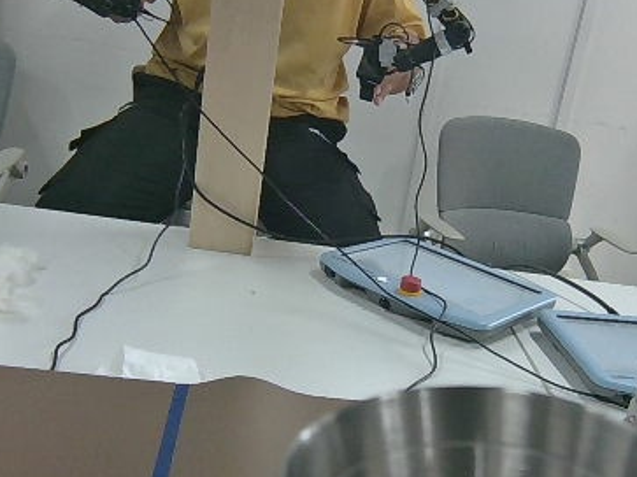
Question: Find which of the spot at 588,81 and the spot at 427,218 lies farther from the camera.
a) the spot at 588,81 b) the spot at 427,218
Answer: a)

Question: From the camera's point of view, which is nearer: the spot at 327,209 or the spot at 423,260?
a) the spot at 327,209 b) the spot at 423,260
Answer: b)

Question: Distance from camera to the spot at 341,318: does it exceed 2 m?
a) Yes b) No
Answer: b)

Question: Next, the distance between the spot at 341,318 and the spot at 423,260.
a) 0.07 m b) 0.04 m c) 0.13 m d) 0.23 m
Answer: d)

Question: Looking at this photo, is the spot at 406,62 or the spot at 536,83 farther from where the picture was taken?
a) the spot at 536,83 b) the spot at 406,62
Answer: a)

